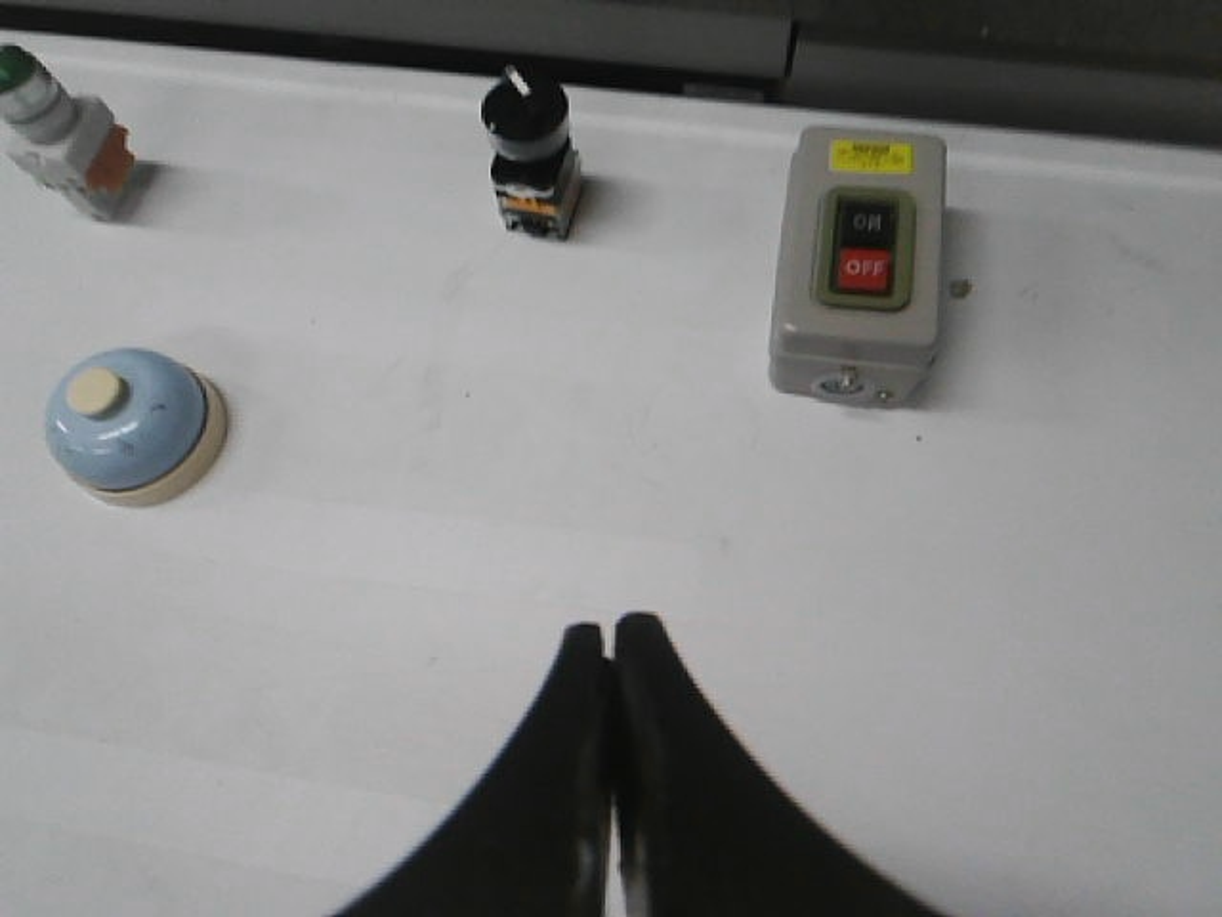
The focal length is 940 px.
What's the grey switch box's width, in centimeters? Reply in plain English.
About 5.7 centimeters.
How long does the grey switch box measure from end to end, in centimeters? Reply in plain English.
10.6 centimeters.
